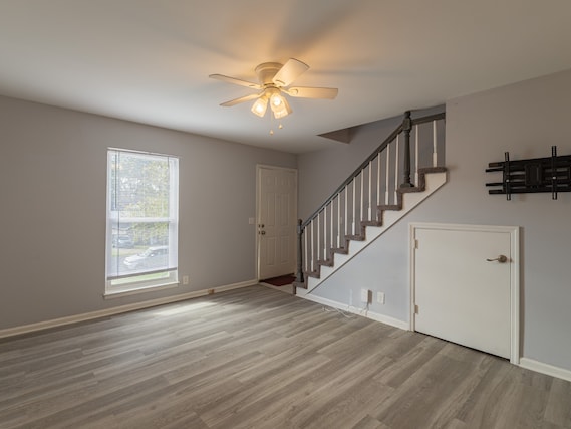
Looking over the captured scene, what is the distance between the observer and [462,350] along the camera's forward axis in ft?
9.67

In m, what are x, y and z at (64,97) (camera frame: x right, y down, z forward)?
(-2.35, -1.24, 3.09)

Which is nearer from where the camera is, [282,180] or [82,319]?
[82,319]

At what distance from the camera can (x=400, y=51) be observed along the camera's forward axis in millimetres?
2214

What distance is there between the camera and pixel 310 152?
5.86 m

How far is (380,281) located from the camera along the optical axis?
366 cm

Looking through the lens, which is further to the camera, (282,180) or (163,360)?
(282,180)

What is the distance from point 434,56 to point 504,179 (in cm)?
133

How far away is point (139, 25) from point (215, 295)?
371 centimetres

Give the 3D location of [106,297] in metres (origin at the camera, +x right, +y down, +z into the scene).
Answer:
(-2.29, 1.07, 3.73)

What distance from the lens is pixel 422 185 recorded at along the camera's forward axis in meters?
3.29

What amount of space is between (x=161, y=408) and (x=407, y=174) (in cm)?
326

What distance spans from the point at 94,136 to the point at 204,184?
5.17 feet

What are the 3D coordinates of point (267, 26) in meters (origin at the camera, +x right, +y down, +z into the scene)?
(-0.12, -1.21, 1.89)

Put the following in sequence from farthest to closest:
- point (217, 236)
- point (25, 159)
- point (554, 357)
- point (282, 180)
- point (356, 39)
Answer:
point (282, 180), point (217, 236), point (25, 159), point (554, 357), point (356, 39)

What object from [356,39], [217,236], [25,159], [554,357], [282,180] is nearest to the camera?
[356,39]

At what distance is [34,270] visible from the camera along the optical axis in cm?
323

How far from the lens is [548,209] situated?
256 cm

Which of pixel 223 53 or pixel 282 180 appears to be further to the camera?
pixel 282 180

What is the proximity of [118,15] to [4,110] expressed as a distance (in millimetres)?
2322

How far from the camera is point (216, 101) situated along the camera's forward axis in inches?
126

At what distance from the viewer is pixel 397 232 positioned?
3.52 meters

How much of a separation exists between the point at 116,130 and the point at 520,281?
4.76 m
